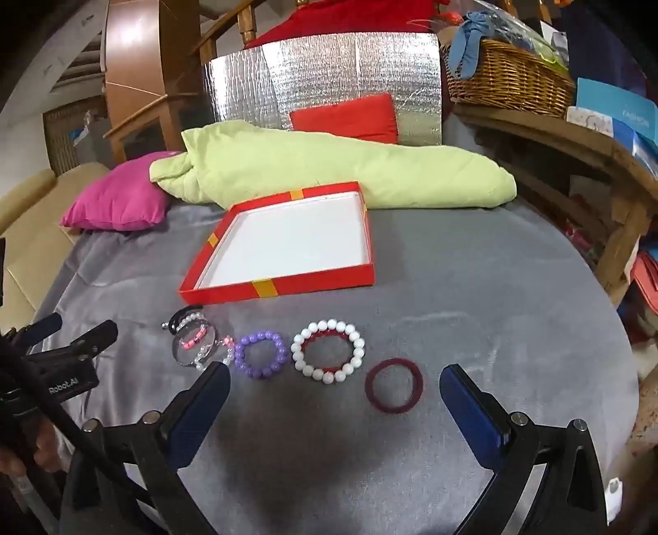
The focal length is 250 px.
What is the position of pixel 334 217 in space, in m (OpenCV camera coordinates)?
(0.001, -0.130, 0.444)

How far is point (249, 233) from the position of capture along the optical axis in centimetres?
43.9

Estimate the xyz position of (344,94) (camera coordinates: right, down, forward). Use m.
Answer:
(0.045, -0.792, 0.798)

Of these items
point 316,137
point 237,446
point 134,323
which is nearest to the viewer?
point 237,446

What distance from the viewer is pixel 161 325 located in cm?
28.5

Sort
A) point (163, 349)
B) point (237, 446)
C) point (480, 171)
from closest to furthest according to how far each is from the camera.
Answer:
1. point (237, 446)
2. point (163, 349)
3. point (480, 171)

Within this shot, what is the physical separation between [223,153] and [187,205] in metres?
0.19

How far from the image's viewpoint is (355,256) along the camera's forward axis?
344mm

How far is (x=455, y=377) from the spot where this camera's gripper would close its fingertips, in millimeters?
62

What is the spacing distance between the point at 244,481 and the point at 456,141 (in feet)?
4.10

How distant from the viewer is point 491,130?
770mm

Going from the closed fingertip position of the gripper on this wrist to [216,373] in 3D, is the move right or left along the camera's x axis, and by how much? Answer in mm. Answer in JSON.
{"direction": "left", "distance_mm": 50}

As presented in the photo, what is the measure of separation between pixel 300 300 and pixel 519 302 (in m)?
0.27

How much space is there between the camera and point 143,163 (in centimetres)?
54.2

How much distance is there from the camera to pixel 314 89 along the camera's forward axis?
79.1cm

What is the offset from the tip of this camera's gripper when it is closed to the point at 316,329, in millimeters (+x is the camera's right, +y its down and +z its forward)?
(-18, 2, 119)

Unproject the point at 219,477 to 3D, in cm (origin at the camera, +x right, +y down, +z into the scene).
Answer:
(-9.2, 15.1, 14.7)

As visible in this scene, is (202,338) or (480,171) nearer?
(202,338)

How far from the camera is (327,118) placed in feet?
2.69

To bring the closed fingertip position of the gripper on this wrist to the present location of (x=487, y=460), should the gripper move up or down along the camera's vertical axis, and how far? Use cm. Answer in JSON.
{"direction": "down", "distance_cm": 1.9}

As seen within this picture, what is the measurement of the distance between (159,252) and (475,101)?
0.94 m

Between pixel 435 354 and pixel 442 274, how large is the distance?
5.04 inches

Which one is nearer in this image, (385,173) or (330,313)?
(330,313)

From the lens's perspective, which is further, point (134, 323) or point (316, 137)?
point (316, 137)

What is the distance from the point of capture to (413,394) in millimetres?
193

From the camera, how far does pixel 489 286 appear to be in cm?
28.2

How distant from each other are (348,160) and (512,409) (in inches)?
19.13
